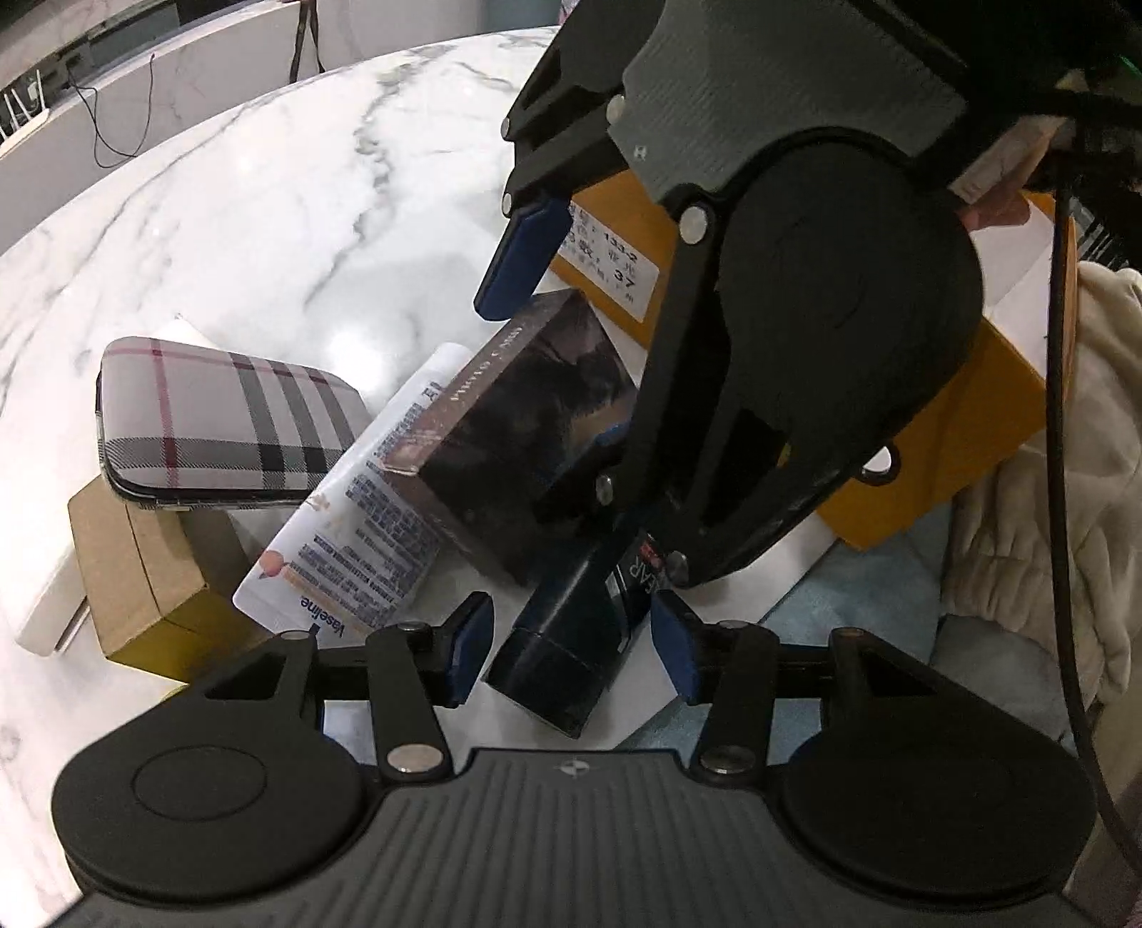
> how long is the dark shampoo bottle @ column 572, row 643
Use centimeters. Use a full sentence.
The actual length of the dark shampoo bottle @ column 572, row 643 is close to 5.7 centimetres.
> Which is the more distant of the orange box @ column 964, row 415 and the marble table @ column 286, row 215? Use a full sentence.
Looking at the orange box @ column 964, row 415 and the marble table @ column 286, row 215, the one further back is the marble table.
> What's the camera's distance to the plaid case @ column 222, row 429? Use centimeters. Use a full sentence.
The plaid case @ column 222, row 429 sits 12.6 centimetres from the camera.
